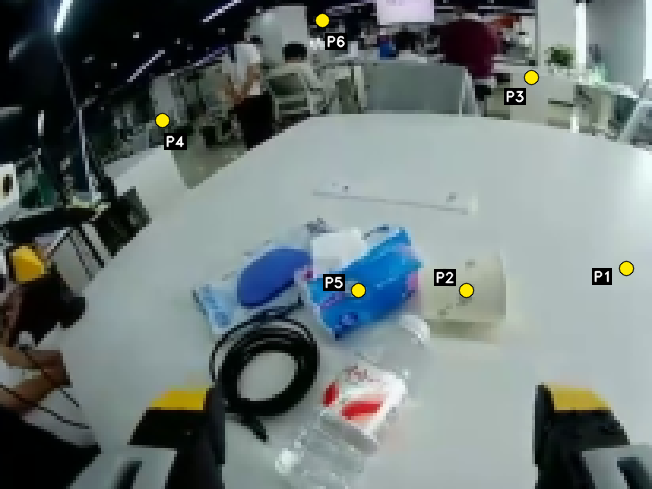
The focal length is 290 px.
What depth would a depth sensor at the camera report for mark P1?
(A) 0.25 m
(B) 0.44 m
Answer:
A
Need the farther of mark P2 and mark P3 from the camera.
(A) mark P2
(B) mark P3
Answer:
B
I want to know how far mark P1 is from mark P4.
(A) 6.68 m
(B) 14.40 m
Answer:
A
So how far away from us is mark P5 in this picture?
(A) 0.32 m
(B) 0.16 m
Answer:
A
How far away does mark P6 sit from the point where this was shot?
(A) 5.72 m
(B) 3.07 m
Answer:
B
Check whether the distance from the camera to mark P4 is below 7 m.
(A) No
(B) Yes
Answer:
B
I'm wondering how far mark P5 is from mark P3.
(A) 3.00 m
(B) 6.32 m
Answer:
A
